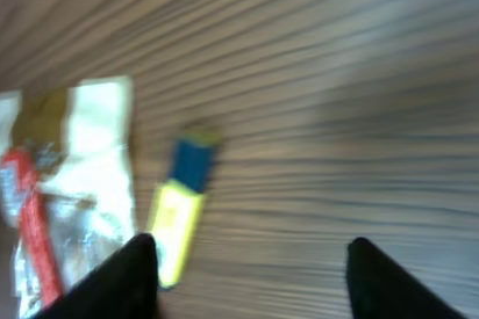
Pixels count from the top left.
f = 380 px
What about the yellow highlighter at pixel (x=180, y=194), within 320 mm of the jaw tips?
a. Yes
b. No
a
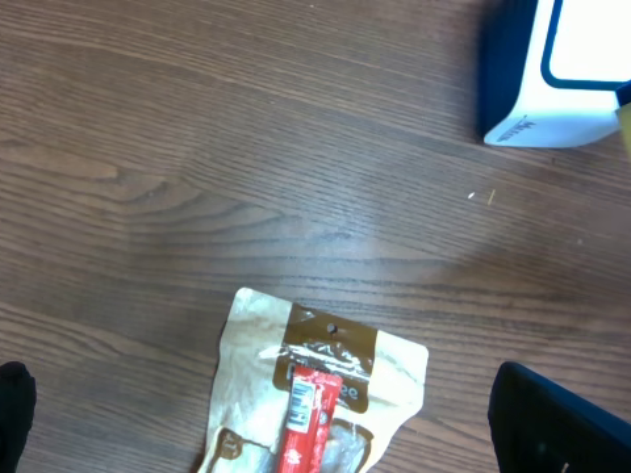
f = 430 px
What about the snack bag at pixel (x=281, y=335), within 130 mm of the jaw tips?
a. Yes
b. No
b
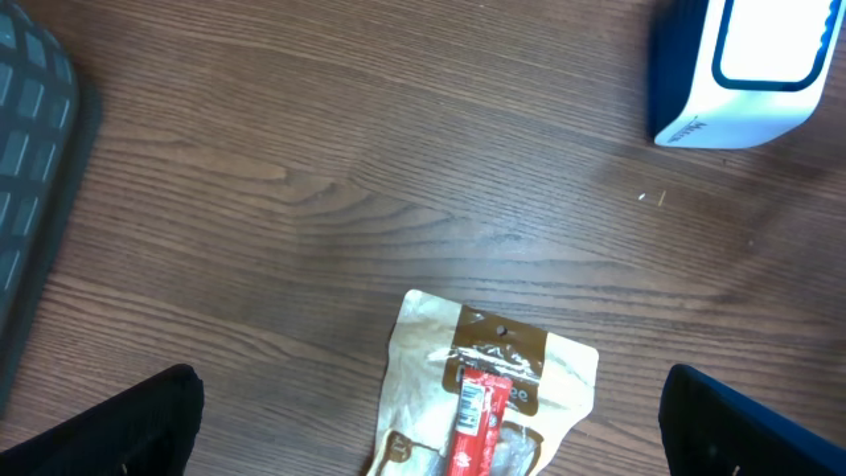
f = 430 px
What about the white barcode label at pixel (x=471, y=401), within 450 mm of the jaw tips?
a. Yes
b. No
a
